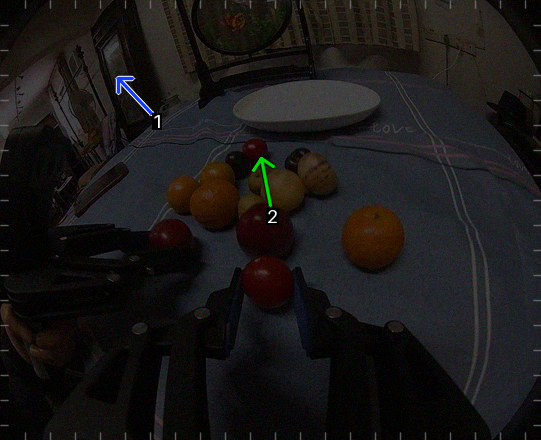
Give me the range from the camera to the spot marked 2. 242 millimeters, roughly.
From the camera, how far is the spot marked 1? Maybe 1088 millimeters.
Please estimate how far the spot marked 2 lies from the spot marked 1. Somewhere around 1885 millimeters.
